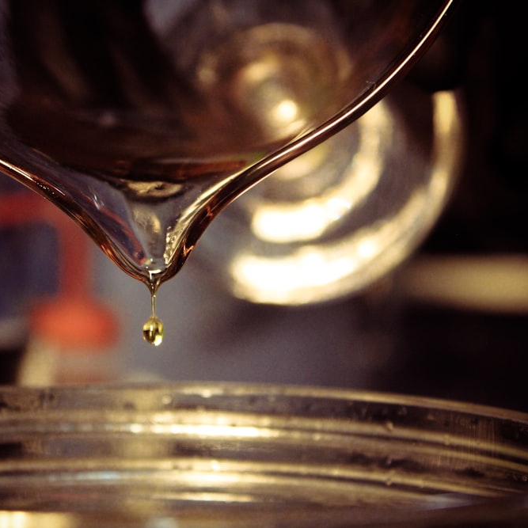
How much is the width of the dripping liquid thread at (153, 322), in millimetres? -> 4
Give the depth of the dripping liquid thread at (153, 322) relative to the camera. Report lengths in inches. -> 11.4
